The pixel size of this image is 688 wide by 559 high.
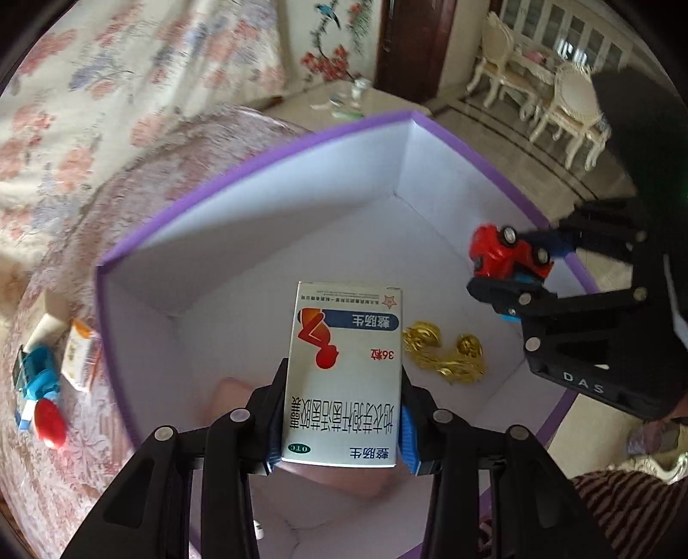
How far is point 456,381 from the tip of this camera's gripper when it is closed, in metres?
0.139

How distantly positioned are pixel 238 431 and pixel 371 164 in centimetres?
24.2

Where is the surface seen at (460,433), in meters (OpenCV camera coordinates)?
(0.036, 0.041, 0.066)

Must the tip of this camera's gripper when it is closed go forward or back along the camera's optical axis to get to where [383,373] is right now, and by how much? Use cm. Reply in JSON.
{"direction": "back", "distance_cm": 4.3}

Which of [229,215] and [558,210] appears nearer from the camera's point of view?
[229,215]

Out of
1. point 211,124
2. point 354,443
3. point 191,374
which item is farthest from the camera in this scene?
point 211,124

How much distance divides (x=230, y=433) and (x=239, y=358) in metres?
0.166

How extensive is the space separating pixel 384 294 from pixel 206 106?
0.838 metres

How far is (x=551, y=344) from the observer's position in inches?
2.93

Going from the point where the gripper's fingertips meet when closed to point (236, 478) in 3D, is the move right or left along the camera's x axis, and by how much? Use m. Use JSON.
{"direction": "left", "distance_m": 0.025}

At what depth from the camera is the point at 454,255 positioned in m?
0.265

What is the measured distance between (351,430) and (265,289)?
0.187 meters

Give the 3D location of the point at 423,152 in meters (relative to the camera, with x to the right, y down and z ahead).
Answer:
(0.081, -0.140, 0.221)

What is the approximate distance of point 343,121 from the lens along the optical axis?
727 mm

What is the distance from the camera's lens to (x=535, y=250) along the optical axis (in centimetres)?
12.7

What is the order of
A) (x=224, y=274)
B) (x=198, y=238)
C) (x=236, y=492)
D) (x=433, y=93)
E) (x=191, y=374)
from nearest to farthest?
(x=236, y=492), (x=198, y=238), (x=191, y=374), (x=224, y=274), (x=433, y=93)

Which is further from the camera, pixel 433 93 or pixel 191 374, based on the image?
pixel 433 93

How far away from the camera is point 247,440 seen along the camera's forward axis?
0.222 ft

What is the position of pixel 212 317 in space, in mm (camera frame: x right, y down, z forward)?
(-123, 20, 233)

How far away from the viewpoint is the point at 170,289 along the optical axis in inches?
7.76

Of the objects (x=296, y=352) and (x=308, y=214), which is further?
(x=308, y=214)

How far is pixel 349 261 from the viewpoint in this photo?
0.846 feet

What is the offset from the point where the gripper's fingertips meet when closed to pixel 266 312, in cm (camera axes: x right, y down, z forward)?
(-6.7, -2.0, 10.6)

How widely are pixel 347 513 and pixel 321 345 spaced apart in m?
0.177

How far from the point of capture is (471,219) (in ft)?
0.733

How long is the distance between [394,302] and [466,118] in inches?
94.47

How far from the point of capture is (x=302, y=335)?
3.66 inches
